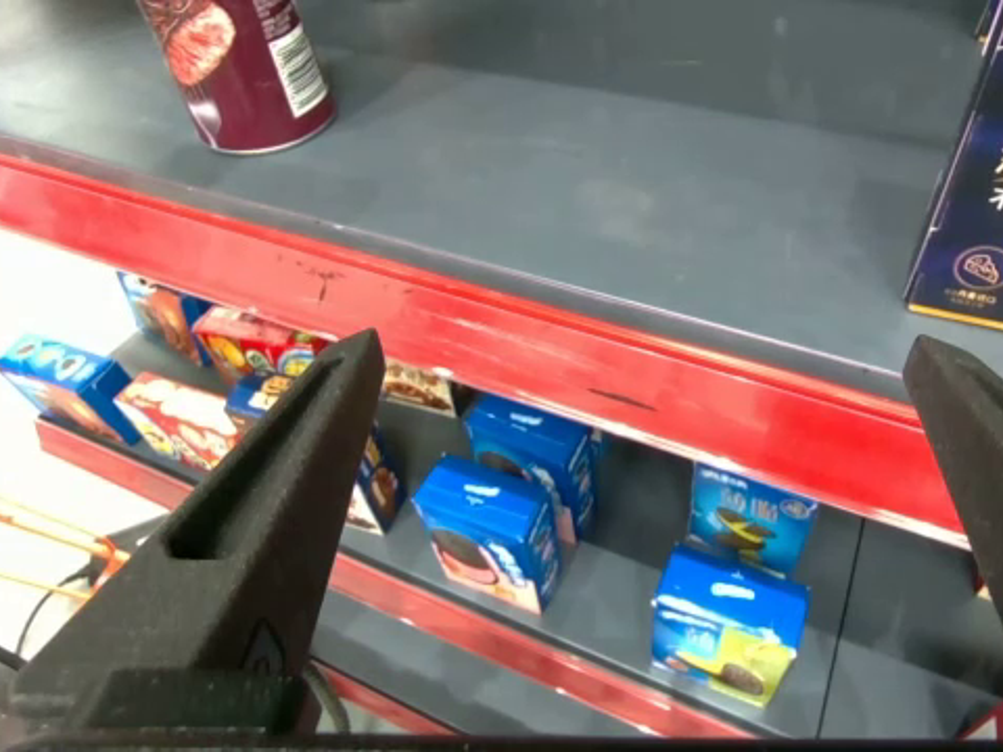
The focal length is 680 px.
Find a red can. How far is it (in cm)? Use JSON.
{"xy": [239, 74], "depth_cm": 29.6}
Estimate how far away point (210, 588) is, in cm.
7.0
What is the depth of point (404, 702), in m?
0.61
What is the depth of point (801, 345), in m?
0.23
